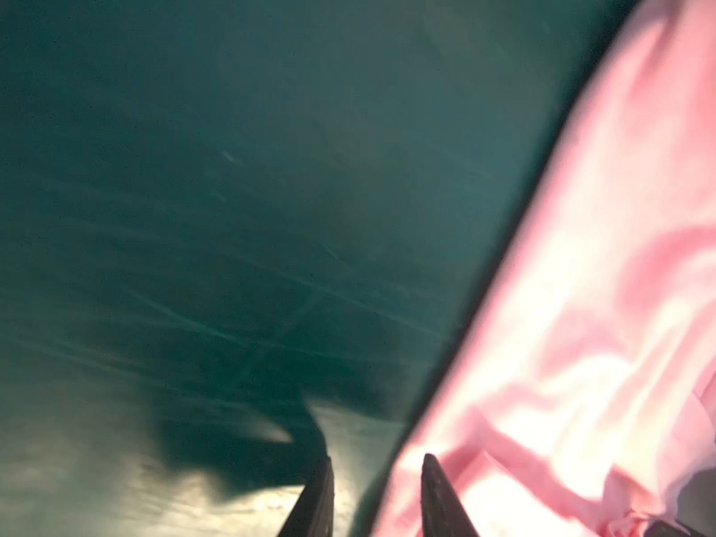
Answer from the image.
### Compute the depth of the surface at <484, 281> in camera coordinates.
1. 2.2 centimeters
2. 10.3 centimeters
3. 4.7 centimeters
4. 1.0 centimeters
2

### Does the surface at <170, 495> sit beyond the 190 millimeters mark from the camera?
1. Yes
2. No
2

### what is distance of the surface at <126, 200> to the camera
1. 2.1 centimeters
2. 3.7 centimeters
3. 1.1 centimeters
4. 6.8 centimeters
4

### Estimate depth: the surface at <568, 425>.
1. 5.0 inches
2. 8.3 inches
1

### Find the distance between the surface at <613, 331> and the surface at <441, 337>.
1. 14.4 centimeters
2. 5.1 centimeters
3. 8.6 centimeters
3

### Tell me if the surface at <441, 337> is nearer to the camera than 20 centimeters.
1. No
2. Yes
2

